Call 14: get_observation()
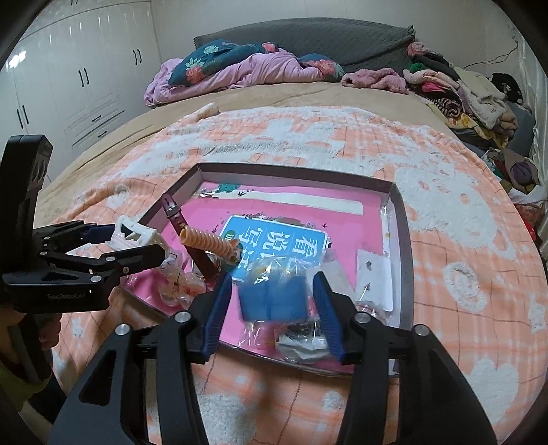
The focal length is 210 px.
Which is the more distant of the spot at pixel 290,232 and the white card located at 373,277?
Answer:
The spot at pixel 290,232.
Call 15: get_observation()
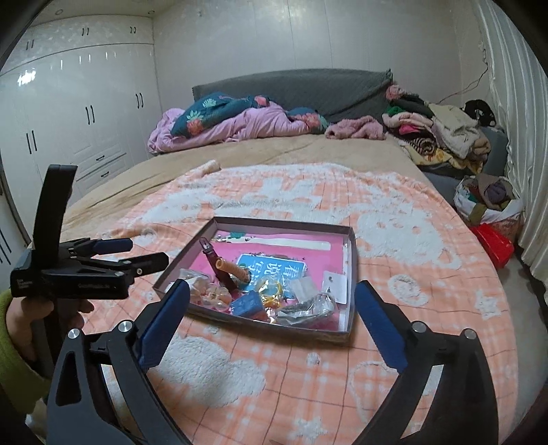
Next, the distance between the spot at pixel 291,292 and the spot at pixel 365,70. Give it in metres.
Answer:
2.246 m.
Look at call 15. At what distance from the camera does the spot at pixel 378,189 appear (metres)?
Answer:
0.600 m.
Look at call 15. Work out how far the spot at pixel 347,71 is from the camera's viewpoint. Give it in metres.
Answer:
1.563 m.
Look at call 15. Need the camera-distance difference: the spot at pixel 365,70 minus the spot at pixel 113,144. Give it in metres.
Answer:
-0.294 m.
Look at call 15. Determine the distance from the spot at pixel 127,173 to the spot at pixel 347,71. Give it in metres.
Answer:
2.145 m.
